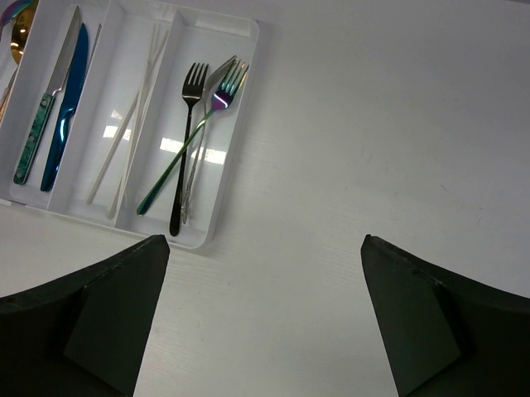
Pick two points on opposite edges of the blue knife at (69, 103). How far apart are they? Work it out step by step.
Physical size ≈ 20.4 cm
Edge pixels: (48, 190), (87, 31)
Size in the image = √((87 - 48)² + (190 - 31)²) = 164 px
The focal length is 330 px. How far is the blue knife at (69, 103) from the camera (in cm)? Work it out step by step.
Distance = focal length × physical size / size in the image = 330 × 20.4 / 164 = 41.0 cm
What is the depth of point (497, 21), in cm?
38.1
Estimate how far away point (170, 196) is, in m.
0.38
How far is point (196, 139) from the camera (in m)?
0.38
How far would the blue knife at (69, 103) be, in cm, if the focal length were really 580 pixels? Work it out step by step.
Distance = focal length × physical size / size in the image = 580 × 20.4 / 164 = 72.1 cm
